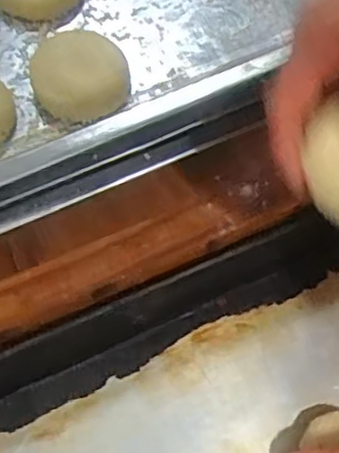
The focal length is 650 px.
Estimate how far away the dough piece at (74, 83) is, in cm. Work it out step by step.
Edges: (29, 77), (130, 77)
Physical span: about 6.2 cm
Span in the image = 130 - 29 = 101 px
Distance = focal length * physical span / span in the image = 650 * 6.2 / 101 = 39.9 cm
